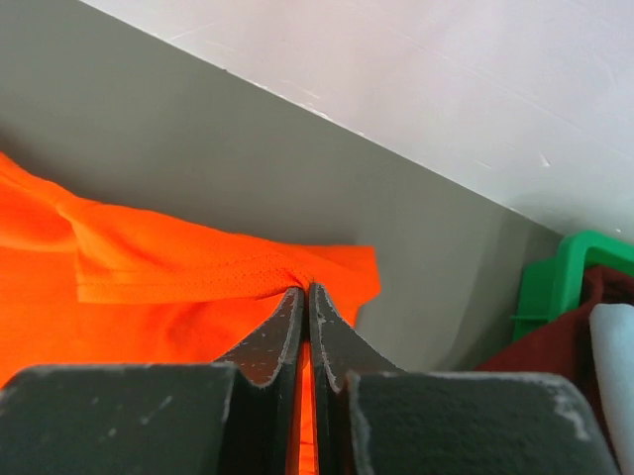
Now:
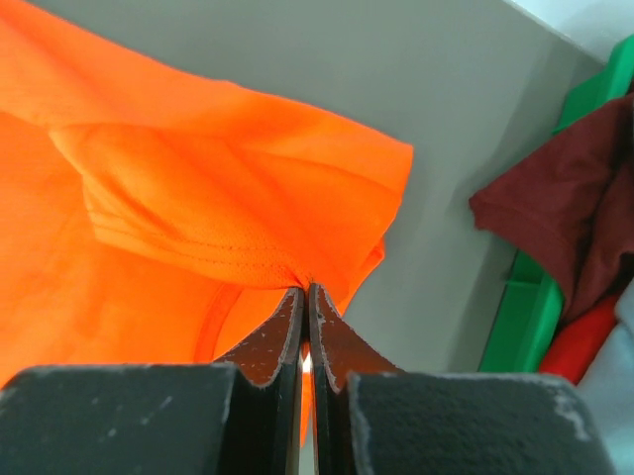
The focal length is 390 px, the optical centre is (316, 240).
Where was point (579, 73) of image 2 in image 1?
[531, 244]
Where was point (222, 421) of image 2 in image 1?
on the gripper
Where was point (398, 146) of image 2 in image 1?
hidden
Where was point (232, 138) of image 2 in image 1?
hidden
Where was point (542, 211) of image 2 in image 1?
hidden
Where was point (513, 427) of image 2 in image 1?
on the gripper
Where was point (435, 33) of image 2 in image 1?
[380, 222]
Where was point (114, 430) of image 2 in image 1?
on the gripper
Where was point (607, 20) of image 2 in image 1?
[549, 203]
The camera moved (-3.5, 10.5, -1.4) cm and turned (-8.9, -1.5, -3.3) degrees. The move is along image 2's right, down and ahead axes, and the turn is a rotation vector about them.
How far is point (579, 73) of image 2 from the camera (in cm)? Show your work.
In image 1: (531, 244)
Lens distortion: small
With the camera's turn undone = (531, 244) rotated by (8.9, 1.5, 3.3) degrees = (548, 196)
Disparity in y = 196 - 73 = 123 px
Pixels from centre = 196 - 240 = -44 px
Depth = (focal length * move down - pixels from centre * move ahead) / disparity = (390 * 10.5 - (-44) * (-1.4)) / 123 = (4095 - 61.6) / 123 = 4033.4 / 123 = 32.8 cm
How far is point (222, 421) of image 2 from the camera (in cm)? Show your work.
In image 1: it moves with the camera, so can't triangulate
Depth ≈ 3.0 cm
